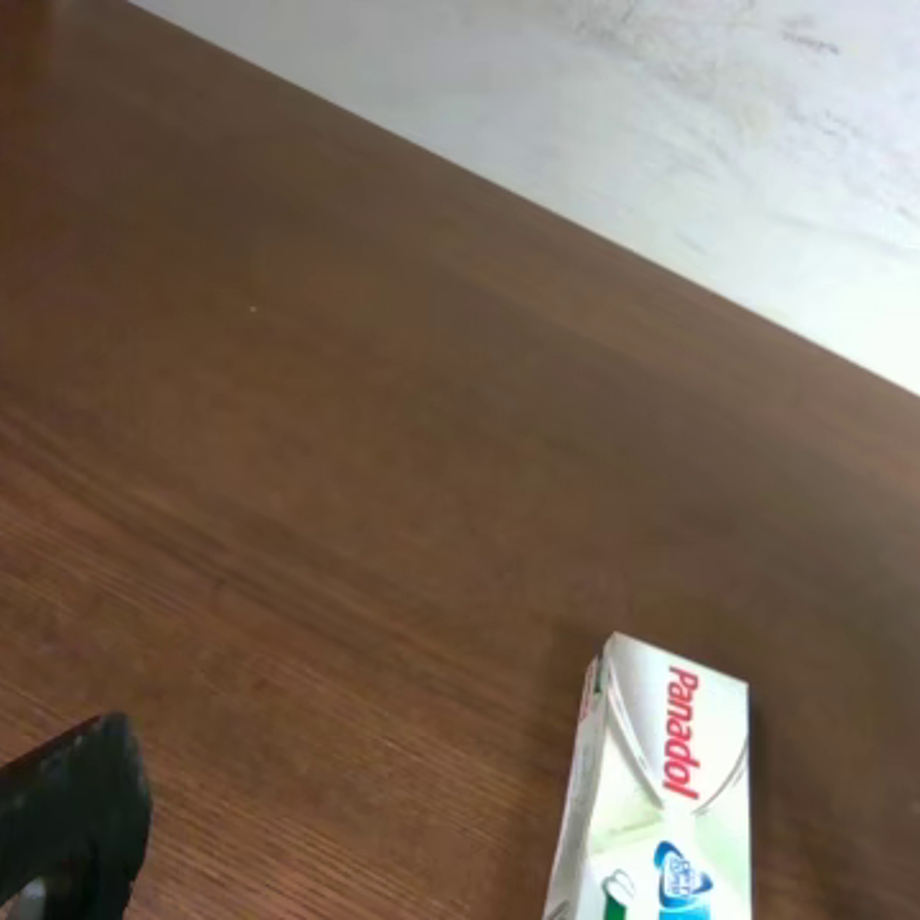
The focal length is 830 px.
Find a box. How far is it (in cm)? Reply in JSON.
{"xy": [650, 865], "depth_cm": 22.2}
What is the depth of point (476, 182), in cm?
60.0
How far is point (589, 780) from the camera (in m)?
0.244
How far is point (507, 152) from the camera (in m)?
0.598
